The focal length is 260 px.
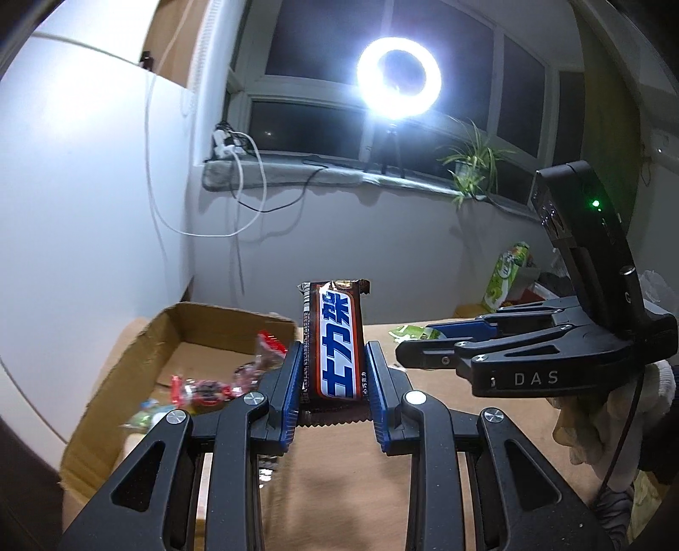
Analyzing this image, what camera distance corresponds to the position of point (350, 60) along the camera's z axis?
1.040 m

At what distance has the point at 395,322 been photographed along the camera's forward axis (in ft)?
3.064

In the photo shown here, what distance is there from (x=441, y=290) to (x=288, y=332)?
2.545 ft

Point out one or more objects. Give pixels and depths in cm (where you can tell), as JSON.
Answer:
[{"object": "box", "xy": [138, 371], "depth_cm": 20.3}, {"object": "ring light", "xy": [399, 79]}, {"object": "plant", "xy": [471, 165], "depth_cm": 68.4}, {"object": "brown chocolate bar", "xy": [335, 339], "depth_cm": 11.2}, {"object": "green snack bag", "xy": [507, 276], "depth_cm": 87.8}]

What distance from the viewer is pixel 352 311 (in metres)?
0.121

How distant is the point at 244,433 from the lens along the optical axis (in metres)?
0.062

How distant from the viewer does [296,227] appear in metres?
0.704

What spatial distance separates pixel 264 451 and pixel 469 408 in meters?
0.297

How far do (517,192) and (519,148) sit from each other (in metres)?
0.374

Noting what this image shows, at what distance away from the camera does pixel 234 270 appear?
72.3 centimetres

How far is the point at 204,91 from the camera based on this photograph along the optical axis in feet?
1.618

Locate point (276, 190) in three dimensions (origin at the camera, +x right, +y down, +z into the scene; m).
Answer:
(-0.151, -0.239, 0.642)

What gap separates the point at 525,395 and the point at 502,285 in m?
1.023

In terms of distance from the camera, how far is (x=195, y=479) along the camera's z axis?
55 millimetres

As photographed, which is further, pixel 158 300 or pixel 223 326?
pixel 158 300

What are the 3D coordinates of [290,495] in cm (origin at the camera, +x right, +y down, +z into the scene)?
(-3.8, 18.1, 16.3)

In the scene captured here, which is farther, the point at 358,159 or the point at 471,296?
the point at 358,159
